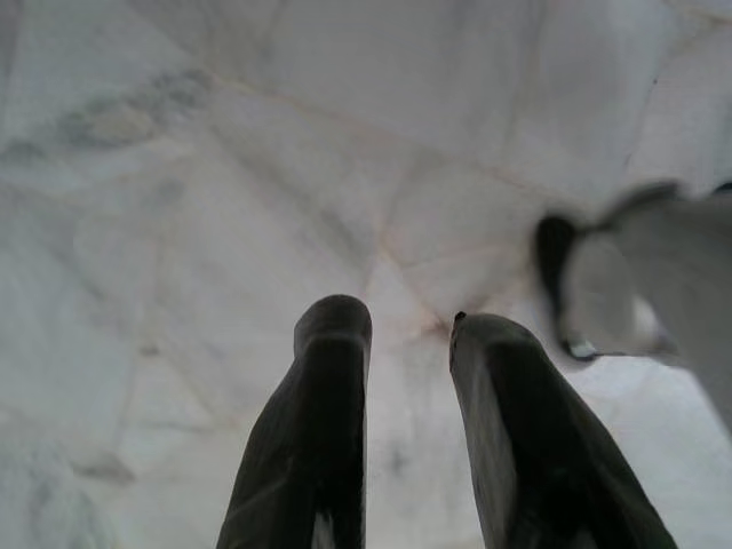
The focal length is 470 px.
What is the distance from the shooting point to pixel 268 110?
2.111ft

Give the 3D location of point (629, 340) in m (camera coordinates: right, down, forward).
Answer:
(0.142, 0.037, 0.253)

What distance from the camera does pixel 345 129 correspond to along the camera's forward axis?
2.068ft

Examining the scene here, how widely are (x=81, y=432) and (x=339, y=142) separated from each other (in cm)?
68.2

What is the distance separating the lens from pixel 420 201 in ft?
2.065

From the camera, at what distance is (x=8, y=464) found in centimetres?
85.6

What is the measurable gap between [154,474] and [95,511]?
0.158m

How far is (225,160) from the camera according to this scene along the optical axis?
666 millimetres

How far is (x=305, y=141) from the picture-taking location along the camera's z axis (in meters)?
0.642

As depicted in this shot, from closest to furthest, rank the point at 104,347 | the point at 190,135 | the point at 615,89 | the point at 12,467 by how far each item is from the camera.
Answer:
1. the point at 615,89
2. the point at 190,135
3. the point at 104,347
4. the point at 12,467

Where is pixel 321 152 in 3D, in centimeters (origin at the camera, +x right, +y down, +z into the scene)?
(-6.6, -16.4, 64.1)

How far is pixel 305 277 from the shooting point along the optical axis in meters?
0.672

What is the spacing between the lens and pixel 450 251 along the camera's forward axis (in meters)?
0.632

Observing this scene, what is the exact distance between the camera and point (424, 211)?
2.066 feet

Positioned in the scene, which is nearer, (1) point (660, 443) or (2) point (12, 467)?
(1) point (660, 443)

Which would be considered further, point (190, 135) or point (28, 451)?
point (28, 451)

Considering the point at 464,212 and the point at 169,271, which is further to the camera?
the point at 169,271

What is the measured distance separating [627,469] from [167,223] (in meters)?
0.732

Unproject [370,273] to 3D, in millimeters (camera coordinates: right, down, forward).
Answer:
(0, 2, 656)

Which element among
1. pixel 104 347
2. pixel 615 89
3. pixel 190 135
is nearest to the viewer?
pixel 615 89

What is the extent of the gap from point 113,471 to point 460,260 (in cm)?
70.7

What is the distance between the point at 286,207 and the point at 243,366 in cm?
25.2

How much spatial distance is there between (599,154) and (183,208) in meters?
0.581
